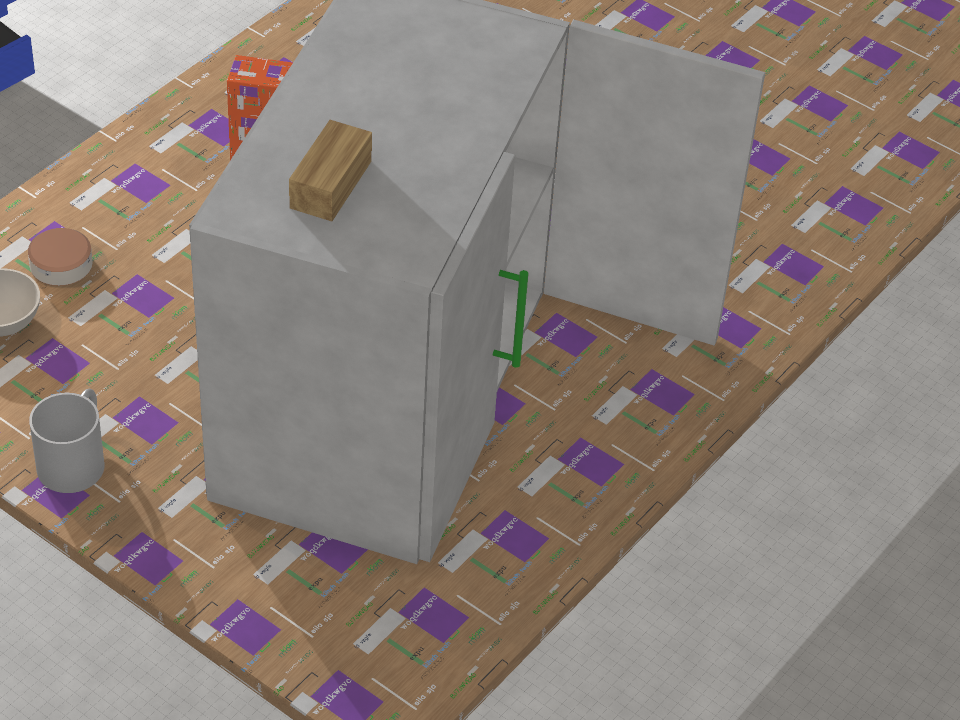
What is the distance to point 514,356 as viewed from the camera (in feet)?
9.144

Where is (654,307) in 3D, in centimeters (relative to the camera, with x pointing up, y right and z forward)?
(7.1, 23.5, 304.6)

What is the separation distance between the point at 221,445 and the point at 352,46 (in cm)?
50.7

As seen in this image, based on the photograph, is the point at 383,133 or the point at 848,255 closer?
the point at 383,133

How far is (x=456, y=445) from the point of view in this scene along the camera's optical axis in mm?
2738

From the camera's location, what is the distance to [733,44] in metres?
3.501

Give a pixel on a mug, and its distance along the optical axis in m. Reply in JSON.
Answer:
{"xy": [67, 441], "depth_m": 2.881}

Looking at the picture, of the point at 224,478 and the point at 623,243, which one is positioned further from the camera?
the point at 623,243

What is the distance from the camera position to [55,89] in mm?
4304

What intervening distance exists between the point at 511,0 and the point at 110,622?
114.7 cm

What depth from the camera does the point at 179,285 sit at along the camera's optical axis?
121.55 inches

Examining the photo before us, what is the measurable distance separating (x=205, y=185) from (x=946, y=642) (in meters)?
1.340

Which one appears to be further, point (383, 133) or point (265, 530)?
point (265, 530)

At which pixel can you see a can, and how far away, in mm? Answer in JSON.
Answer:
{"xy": [60, 256], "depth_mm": 3065}

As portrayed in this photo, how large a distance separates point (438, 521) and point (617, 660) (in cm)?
79.1

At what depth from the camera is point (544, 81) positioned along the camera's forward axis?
2.834 metres

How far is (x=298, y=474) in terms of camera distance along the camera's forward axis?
2733 mm

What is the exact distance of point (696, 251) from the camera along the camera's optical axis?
2947 mm

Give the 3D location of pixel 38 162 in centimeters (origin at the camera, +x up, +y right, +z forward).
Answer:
(36.3, -81.1, 416.2)
